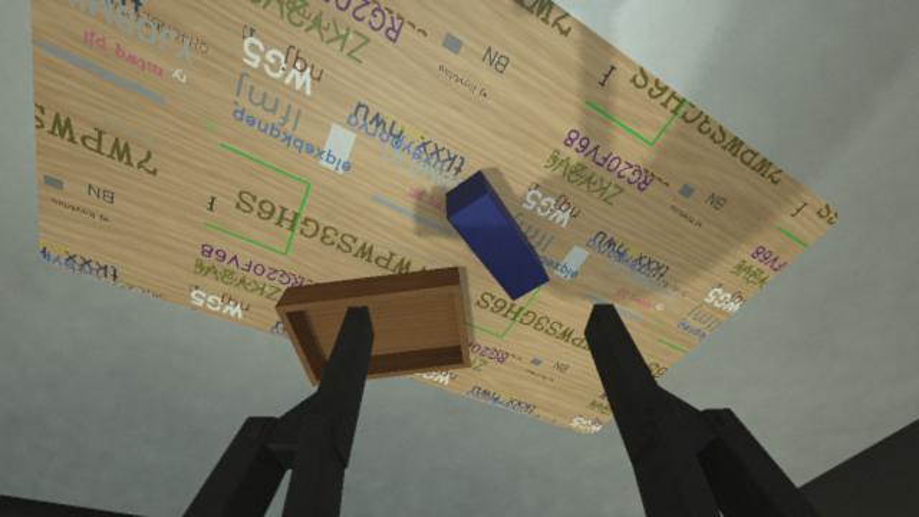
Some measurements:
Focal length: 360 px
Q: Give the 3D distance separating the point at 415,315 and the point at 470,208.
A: 112 mm
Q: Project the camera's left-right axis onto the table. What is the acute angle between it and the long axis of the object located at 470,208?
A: 55 deg
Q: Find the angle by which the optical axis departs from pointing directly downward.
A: 31 deg
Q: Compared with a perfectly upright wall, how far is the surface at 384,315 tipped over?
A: 90 deg
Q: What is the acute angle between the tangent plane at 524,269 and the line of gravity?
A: 90 deg
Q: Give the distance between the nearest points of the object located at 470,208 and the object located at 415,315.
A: 25 mm
